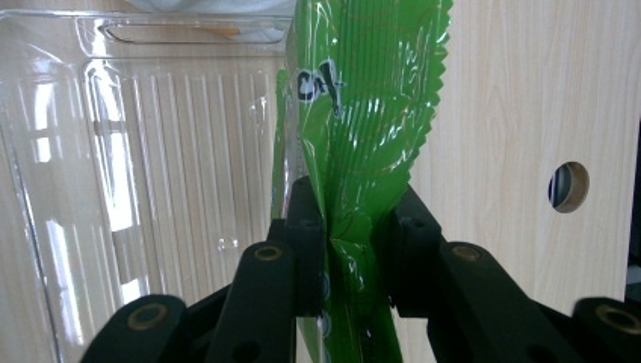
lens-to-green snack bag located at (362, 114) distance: 7.4 cm
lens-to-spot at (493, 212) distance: 28.9 cm
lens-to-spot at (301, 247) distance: 7.4 cm
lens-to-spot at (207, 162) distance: 22.3 cm
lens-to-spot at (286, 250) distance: 7.1 cm
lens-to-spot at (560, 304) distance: 32.5 cm
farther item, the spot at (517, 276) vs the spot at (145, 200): the spot at (517, 276)
